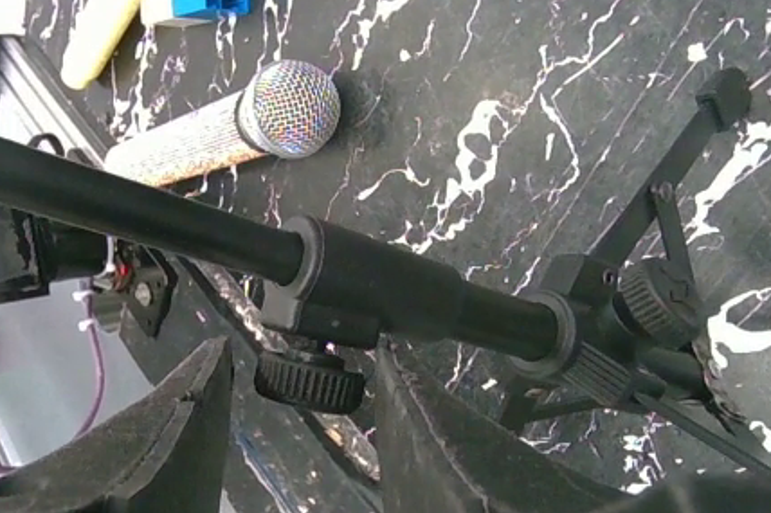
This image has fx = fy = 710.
How far forward until the jaws are level with the microphone at (285,114)? I need it in cm. Reply in plain English. 20.5 centimetres ahead.
How far across, left or right, is the microphone at (285,114) from the jaws? I need it in cm. Reply in plain English. Roughly 1.1 centimetres to the left for the microphone at (285,114).
How far does the round knob at (658,294) sit from the gripper fingertips? I need it in cm. Reply in plain English. That's about 9.7 centimetres.
